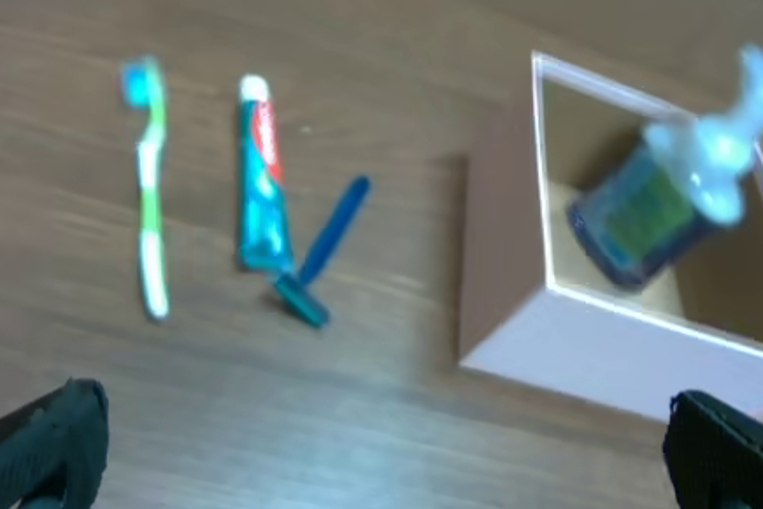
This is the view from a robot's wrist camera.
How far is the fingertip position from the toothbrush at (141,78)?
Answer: Around 351 mm, I'd say.
